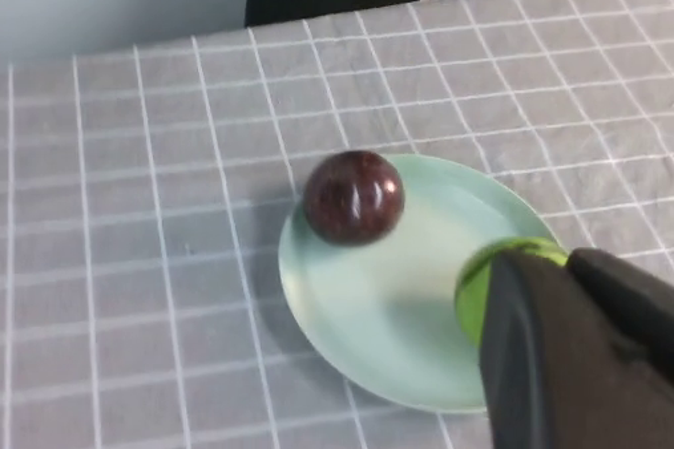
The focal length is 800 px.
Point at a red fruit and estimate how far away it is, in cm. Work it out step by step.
Location: (354, 197)
Edge pixels: (303, 204), (403, 192)
Size in pixels = sqrt((403 - 303)^2 + (204 - 192)^2) = 101 px
True size ≈ 6.5 cm
Depth = focal length * true size / size in pixels = 800 * 6.5 / 101 = 51.5 cm
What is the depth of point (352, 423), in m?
0.468
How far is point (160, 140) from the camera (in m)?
0.603
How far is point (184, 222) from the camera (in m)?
0.556
